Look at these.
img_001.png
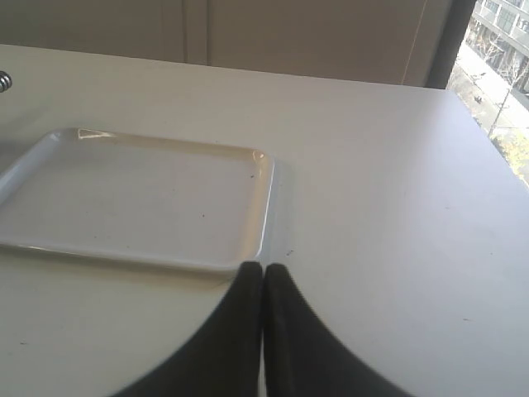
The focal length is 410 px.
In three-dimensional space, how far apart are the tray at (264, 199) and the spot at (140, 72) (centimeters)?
41 cm

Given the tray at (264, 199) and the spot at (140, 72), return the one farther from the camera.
the spot at (140, 72)

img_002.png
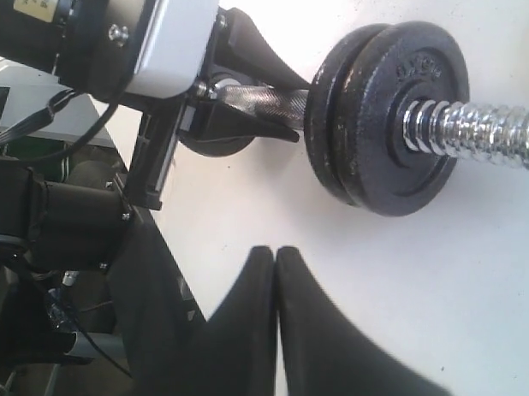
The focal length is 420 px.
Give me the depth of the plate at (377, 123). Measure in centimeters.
17 cm

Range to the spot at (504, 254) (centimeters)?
21 cm

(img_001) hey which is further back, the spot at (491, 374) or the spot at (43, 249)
the spot at (43, 249)

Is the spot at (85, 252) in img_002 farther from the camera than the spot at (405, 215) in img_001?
yes

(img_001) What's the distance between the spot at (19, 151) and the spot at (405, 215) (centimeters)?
43 cm

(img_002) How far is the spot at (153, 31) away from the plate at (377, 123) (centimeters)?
10 cm

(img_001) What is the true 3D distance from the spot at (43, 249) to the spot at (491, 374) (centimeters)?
35 cm

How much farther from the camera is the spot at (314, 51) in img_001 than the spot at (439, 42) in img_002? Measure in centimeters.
65 cm

